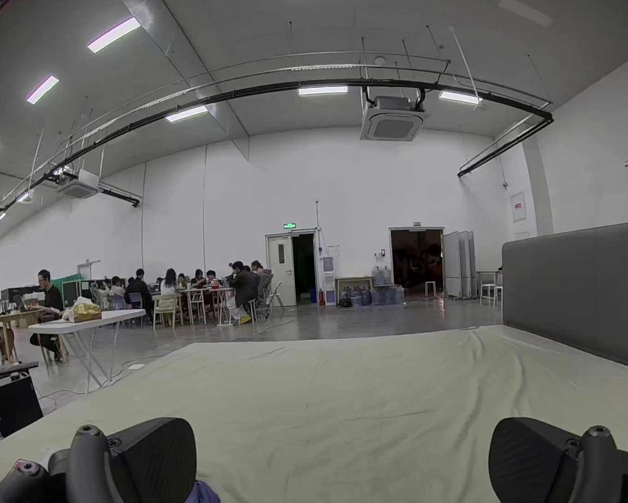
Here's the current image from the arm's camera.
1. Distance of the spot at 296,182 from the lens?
The z-distance from the camera to the spot at 296,182 is 7498 mm.
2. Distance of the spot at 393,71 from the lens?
The z-distance from the camera to the spot at 393,71 is 4736 mm.
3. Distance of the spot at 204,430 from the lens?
The z-distance from the camera to the spot at 204,430 is 514 mm.
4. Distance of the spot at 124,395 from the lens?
The z-distance from the camera to the spot at 124,395 is 677 mm.
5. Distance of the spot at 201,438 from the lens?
The z-distance from the camera to the spot at 201,438 is 480 mm.
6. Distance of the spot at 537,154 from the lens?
The z-distance from the camera to the spot at 537,154 is 5867 mm.
